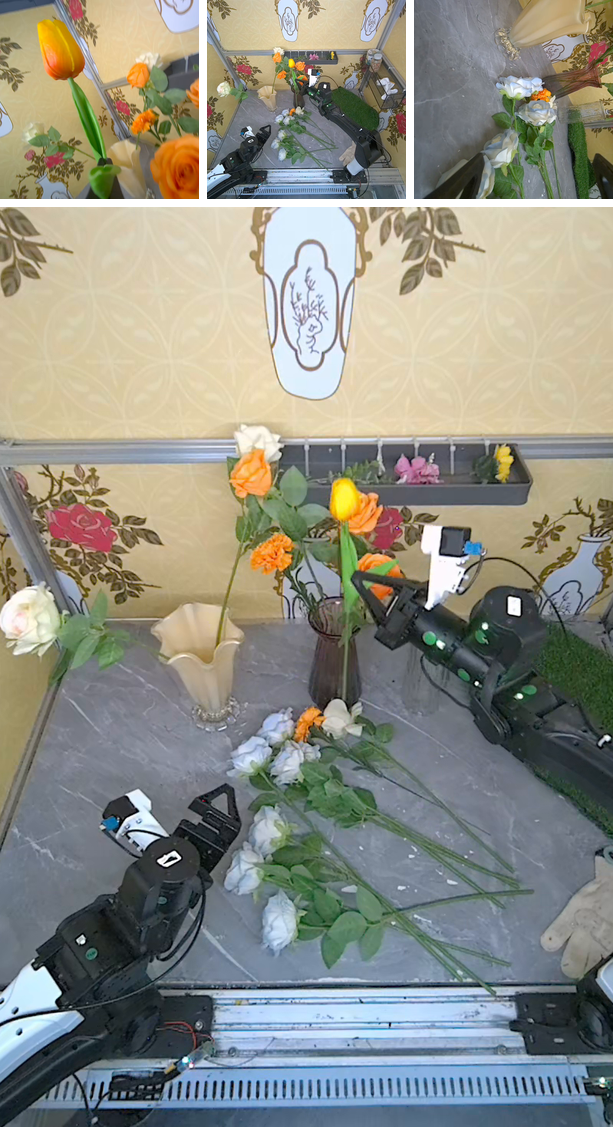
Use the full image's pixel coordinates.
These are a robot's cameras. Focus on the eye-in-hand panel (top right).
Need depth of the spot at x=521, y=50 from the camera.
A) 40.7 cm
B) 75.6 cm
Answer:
A
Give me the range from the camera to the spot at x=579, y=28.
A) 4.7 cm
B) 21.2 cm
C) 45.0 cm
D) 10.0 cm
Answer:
B
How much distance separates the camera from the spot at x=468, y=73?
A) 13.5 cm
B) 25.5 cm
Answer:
B
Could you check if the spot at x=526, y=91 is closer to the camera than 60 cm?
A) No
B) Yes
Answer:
B
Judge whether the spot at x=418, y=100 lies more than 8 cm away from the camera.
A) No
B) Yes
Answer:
B
